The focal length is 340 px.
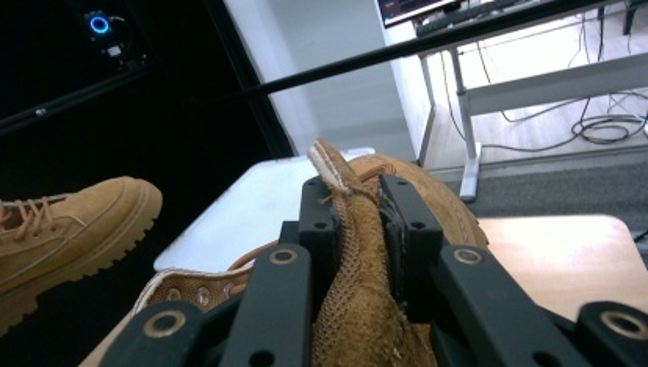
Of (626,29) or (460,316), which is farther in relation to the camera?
(626,29)

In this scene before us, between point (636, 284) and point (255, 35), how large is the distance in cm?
163.5

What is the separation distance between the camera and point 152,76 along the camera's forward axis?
1.407m

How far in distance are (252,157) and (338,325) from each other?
168.8 centimetres

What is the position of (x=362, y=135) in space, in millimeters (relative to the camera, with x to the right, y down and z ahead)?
(214, -266, 1893)

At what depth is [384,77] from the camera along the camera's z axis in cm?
167.9

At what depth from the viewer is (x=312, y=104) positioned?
1.874 meters

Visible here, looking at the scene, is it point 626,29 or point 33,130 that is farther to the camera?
point 626,29

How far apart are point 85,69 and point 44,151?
1.105 ft

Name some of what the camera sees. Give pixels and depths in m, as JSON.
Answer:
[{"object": "collar", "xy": [351, 206], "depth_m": 0.092}]

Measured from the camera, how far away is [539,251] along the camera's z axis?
45.2 cm

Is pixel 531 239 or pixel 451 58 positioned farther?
pixel 451 58

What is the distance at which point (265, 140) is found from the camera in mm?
1646

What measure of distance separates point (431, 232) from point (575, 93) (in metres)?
1.806

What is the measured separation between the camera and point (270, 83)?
4.218 ft

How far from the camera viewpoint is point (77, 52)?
3.969 ft

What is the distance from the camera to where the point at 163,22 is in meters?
1.387

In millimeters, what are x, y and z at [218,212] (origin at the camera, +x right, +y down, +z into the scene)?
(-156, 43, 504)
